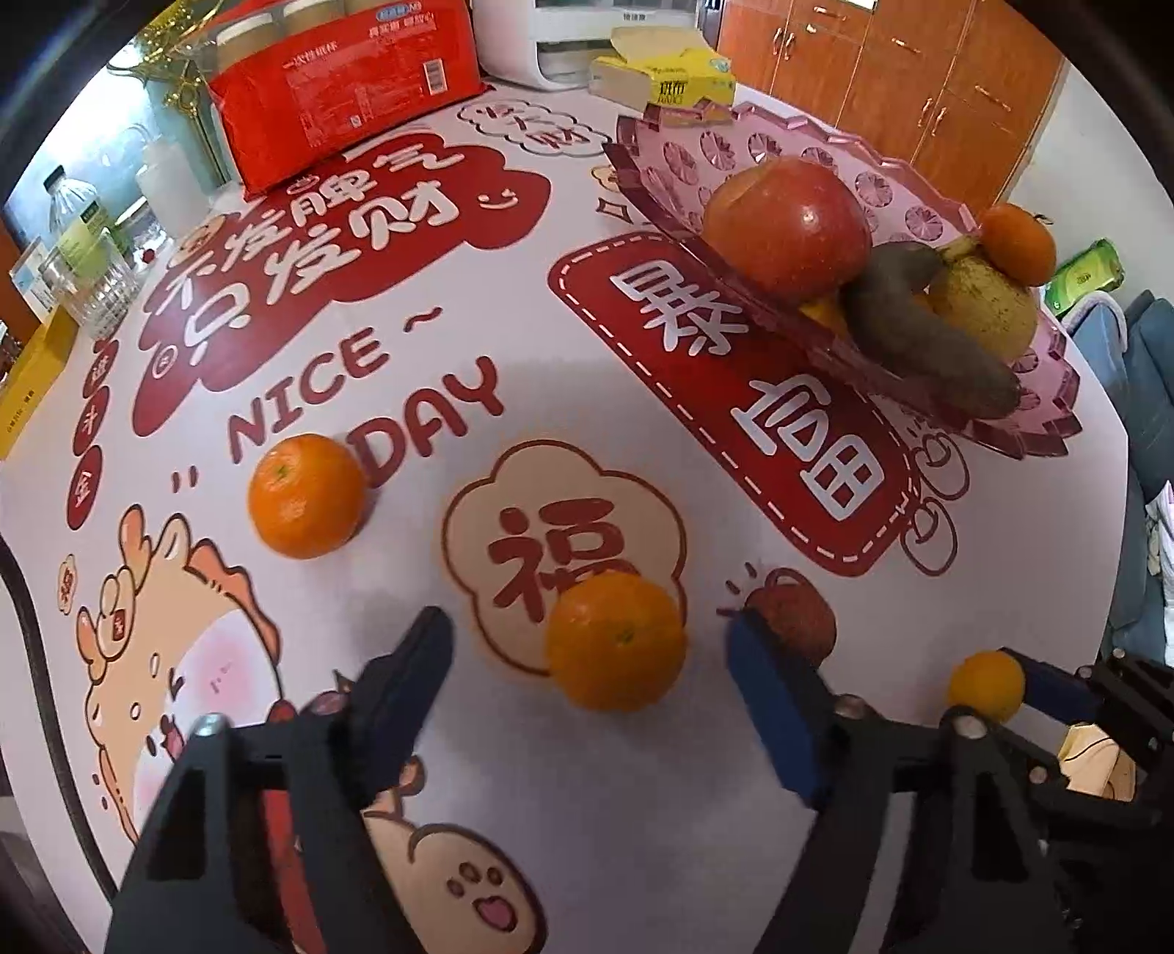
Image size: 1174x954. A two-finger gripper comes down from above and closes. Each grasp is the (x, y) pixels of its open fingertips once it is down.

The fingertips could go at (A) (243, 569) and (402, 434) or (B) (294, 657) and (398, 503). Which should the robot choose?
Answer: A

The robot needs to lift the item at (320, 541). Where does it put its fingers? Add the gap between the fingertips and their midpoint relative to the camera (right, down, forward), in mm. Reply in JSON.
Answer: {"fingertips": [[273, 583], [373, 440]], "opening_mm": 67, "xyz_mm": [-98, 5, 147]}

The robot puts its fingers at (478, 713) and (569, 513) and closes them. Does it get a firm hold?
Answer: No

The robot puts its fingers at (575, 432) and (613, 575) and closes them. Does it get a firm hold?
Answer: No

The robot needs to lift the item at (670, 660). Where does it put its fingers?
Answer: [[542, 575], [679, 718]]

